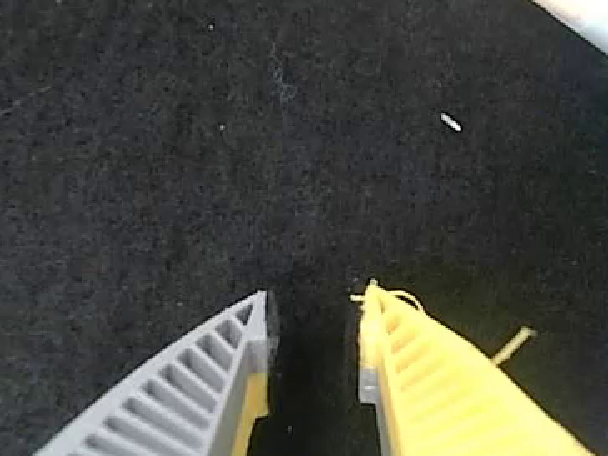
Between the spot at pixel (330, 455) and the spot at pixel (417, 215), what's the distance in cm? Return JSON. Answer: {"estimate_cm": 4.4}
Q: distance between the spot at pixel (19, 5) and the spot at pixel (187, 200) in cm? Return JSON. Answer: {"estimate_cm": 4.3}
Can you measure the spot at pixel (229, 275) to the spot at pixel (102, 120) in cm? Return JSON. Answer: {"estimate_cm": 3.4}
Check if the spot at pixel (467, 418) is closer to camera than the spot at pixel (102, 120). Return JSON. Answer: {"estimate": true}
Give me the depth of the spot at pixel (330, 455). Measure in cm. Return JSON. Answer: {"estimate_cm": 13.3}
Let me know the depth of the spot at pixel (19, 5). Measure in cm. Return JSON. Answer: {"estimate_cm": 13.0}
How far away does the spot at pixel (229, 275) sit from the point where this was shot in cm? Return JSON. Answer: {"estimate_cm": 13.2}
